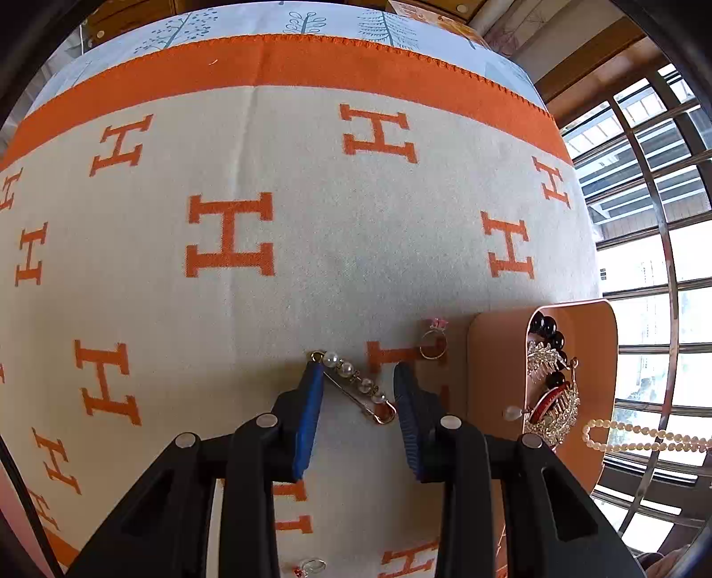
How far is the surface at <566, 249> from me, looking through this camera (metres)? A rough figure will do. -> 0.18 m
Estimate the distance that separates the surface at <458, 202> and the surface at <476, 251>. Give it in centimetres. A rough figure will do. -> 3 cm
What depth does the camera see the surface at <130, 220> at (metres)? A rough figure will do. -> 0.11 m
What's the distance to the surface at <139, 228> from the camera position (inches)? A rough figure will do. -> 4 in
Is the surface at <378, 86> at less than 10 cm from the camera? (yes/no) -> No
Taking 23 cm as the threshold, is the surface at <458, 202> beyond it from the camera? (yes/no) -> No
